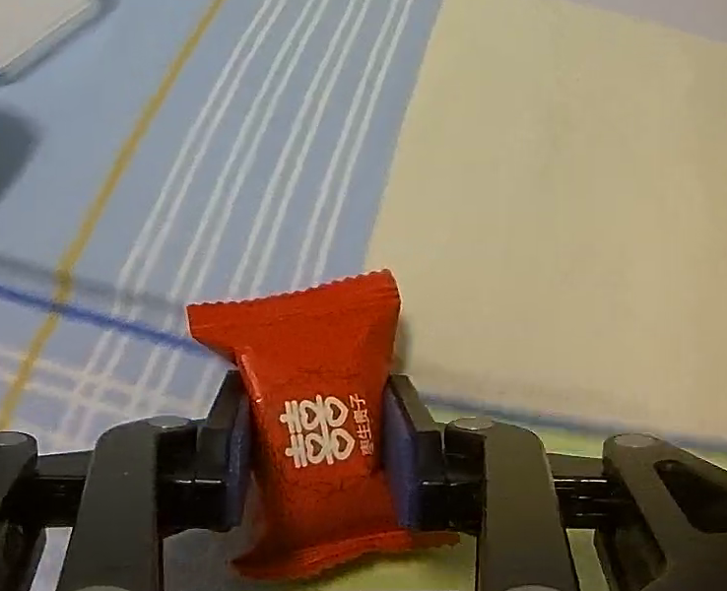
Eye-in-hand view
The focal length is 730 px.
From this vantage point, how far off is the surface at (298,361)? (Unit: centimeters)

Roughly 13.7 centimeters

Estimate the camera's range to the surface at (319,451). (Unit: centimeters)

Roughly 12.9 centimeters

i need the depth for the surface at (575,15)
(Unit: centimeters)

Roughly 26.1 centimeters

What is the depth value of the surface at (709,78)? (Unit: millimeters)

Roughly 252 millimeters

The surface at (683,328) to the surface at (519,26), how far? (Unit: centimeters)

Roughly 12.6 centimeters

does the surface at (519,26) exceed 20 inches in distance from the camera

No

